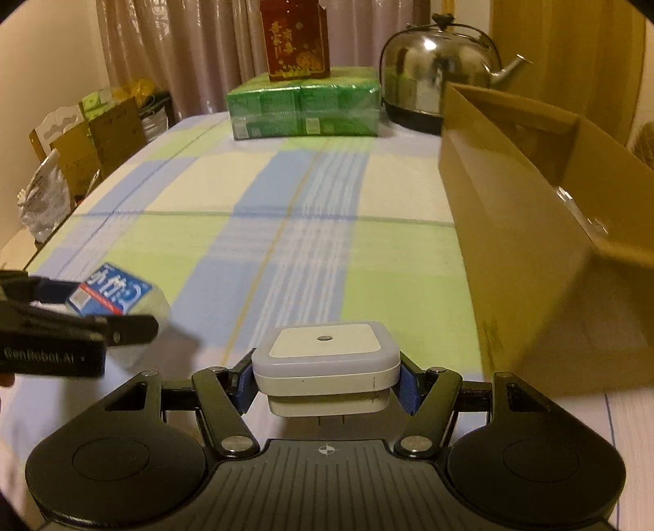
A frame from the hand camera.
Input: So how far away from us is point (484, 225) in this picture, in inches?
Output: Approximately 7.9 inches.
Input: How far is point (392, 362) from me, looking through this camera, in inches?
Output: Maybe 4.1 inches.
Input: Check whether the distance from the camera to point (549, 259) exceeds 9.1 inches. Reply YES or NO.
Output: NO
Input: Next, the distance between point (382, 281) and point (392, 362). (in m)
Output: roughly 0.151 metres
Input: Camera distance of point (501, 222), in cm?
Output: About 16.7 centimetres from the camera.
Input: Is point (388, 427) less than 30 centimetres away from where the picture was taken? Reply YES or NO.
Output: YES
